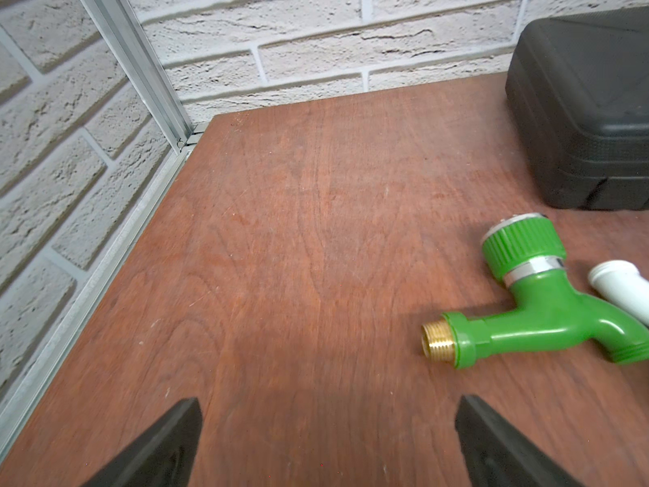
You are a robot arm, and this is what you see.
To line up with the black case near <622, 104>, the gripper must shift right.
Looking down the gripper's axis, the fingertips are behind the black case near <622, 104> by 13 centimeters.
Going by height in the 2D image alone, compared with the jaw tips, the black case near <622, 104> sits higher.
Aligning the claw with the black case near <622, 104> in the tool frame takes 18 centimeters right and 9 centimeters up.
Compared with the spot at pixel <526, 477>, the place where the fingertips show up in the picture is higher.
